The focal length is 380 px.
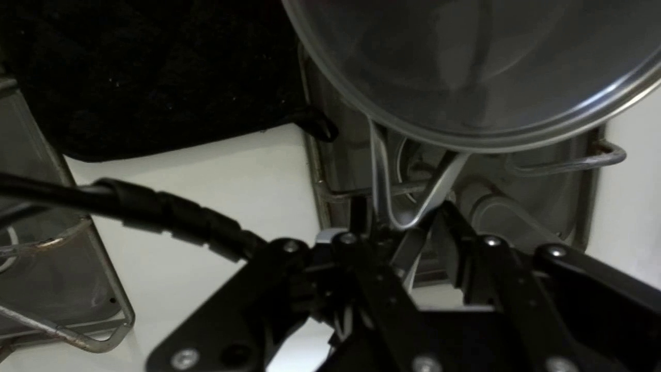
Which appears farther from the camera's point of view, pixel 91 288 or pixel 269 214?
pixel 91 288

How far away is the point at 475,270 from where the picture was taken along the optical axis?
0.434ft

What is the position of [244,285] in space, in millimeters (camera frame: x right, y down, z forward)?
(-24, 27, 103)

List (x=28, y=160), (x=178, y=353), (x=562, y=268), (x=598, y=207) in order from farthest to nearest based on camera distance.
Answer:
(x=598, y=207) > (x=28, y=160) > (x=562, y=268) > (x=178, y=353)

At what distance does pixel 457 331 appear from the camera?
8.9 centimetres

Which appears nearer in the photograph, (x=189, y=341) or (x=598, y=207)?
(x=189, y=341)

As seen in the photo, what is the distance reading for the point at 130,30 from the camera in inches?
8.89

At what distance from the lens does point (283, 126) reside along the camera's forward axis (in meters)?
0.26

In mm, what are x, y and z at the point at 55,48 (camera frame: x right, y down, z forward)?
(-167, -84, 228)

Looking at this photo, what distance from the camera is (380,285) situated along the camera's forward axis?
0.10 metres

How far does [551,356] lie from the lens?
0.07 metres

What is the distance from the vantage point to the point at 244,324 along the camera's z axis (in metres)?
0.09

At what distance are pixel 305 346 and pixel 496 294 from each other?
0.28 m

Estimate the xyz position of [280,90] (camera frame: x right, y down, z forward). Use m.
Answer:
(-0.034, -0.063, 0.245)

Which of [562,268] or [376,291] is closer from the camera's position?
[376,291]

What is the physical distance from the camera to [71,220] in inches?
11.29

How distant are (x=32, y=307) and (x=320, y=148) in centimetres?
28.9

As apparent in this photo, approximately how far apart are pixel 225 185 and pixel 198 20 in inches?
4.37

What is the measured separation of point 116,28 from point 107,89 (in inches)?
1.48

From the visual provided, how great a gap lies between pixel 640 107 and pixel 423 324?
0.959 ft

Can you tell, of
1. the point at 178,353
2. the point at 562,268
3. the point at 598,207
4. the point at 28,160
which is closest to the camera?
the point at 178,353

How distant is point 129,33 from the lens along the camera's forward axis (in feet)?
0.74
